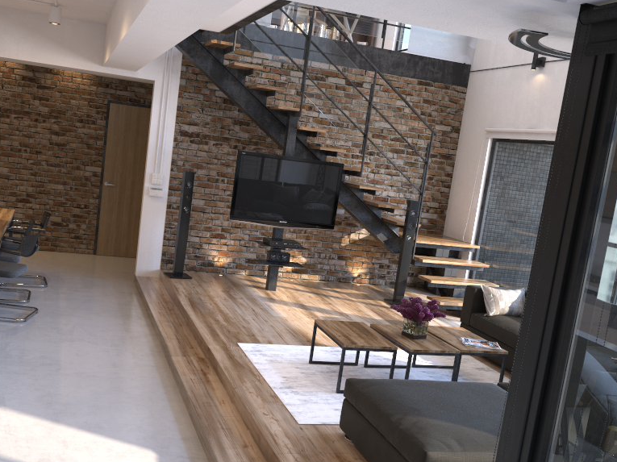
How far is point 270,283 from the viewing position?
8029mm

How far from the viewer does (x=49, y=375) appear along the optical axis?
5006 mm

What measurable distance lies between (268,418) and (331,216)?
158 inches

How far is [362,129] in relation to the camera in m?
7.94

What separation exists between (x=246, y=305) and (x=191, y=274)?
4.71ft

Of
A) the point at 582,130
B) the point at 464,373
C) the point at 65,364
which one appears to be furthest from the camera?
the point at 464,373

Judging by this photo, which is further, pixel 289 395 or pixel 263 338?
pixel 263 338

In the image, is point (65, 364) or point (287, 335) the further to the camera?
point (287, 335)

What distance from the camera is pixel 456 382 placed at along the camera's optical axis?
14.0 ft

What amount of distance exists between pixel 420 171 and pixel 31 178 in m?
5.12

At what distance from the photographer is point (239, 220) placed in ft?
25.2

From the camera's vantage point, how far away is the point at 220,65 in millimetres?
7842

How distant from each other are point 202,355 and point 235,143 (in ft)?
11.5

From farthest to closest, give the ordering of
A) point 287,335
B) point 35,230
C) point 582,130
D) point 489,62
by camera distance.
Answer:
point 489,62, point 35,230, point 287,335, point 582,130

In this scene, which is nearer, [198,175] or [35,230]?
[35,230]

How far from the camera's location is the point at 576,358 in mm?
1900

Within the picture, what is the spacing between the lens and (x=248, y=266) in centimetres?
876

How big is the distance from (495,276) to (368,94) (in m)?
2.62

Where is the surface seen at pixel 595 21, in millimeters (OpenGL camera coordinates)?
(696, 508, -1782)

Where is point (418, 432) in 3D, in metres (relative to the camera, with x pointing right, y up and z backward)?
(0.53, -0.96, -3.39)

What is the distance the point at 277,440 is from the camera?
394 cm

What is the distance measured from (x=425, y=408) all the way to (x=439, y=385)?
48 centimetres

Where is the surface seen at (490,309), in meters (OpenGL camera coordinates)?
(1.63, -0.70, -6.42)
